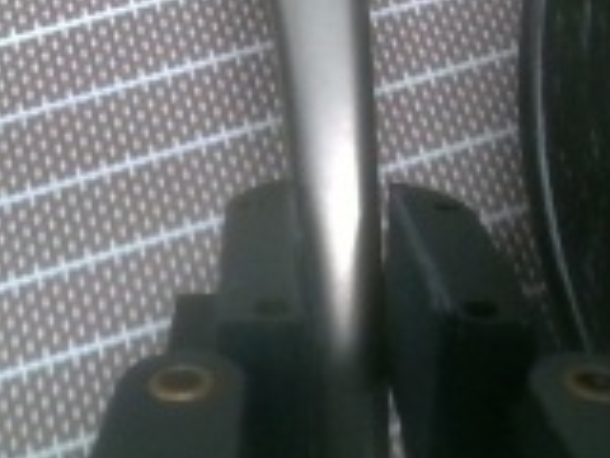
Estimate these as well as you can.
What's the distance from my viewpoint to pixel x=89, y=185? 0.13 metres.
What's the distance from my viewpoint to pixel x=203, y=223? 0.13 metres.
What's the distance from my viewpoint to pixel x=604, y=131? 0.12 metres.
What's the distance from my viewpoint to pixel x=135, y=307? 0.12 metres.
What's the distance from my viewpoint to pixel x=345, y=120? 0.10 metres.
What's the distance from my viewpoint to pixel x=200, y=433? 0.06 metres.
